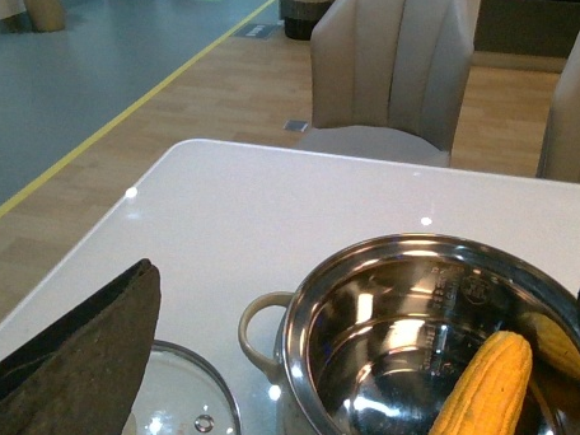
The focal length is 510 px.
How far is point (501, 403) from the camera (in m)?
0.337
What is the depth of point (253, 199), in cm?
76.6
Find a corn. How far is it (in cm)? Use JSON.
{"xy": [477, 403], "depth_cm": 33.4}
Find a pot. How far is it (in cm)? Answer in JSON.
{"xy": [335, 302], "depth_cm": 41.8}
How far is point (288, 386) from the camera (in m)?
0.331
